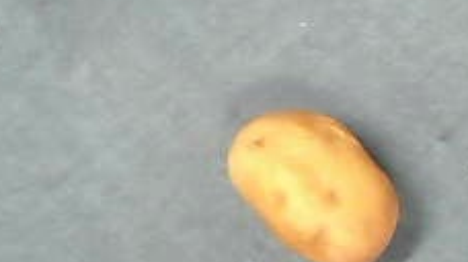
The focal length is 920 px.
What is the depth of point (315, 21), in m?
0.523
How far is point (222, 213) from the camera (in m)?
0.484
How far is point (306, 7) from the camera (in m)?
0.527
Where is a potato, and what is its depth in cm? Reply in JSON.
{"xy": [302, 170], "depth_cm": 43.6}
